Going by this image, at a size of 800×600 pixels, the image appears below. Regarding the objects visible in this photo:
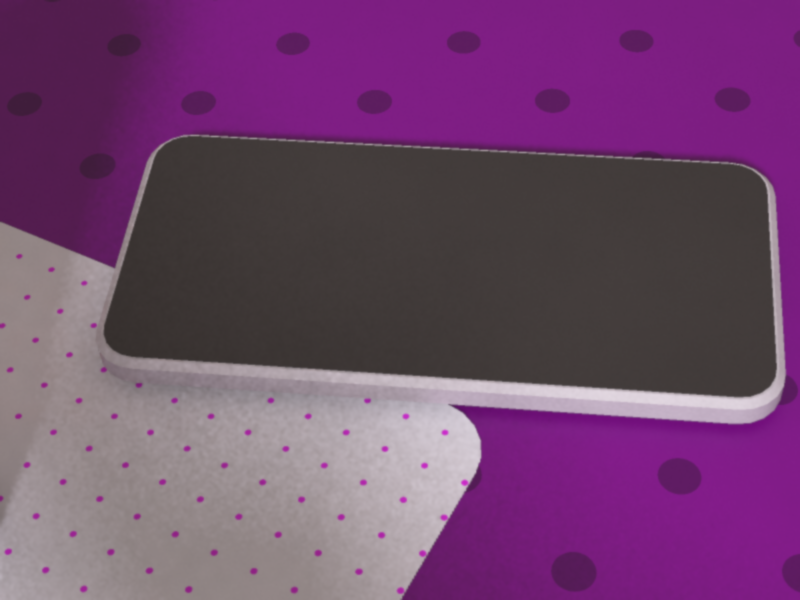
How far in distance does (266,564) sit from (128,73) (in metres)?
0.153

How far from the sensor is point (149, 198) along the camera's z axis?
0.363 meters

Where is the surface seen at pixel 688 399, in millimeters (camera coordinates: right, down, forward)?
(60, 21, 321)

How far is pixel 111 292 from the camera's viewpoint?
1.132ft

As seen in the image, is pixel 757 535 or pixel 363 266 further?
pixel 363 266

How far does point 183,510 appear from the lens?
0.317 m

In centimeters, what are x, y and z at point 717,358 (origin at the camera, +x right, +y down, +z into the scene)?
(6.7, 1.2, 32.7)

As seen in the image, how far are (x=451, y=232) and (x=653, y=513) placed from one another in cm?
8.1

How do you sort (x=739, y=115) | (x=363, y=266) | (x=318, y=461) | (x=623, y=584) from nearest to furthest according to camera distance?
(x=623, y=584)
(x=318, y=461)
(x=363, y=266)
(x=739, y=115)

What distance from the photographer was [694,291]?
0.338 meters

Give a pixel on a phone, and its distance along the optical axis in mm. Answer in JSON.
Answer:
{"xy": [452, 278], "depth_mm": 344}

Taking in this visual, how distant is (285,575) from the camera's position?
0.307 m

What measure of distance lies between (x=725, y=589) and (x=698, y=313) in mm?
63

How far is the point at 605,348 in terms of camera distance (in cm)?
32.9

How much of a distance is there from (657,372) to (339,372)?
0.219 ft

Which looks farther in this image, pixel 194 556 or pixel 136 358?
pixel 136 358

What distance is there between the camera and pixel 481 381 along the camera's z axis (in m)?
0.325

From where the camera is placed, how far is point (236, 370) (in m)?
0.330
